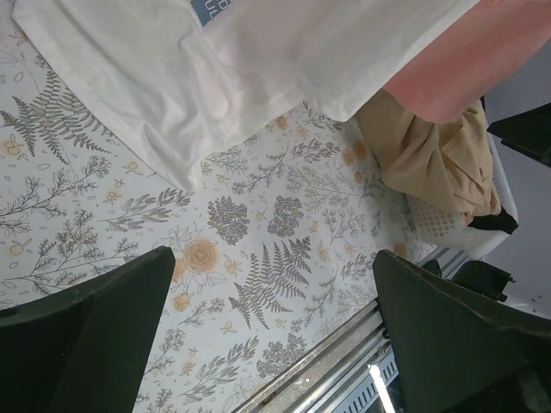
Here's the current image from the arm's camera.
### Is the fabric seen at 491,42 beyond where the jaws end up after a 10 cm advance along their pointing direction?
yes

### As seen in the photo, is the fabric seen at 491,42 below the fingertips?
no

